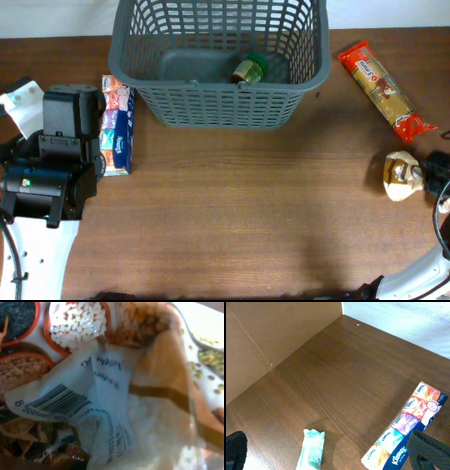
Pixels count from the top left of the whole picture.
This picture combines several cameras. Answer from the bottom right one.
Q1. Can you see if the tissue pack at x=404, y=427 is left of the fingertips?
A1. no

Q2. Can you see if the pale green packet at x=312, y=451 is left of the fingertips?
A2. yes

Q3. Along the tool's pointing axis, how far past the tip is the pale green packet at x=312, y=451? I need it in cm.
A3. 20.4 centimeters

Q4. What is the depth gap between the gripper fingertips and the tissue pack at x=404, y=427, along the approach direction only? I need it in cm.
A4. 20.9 centimeters

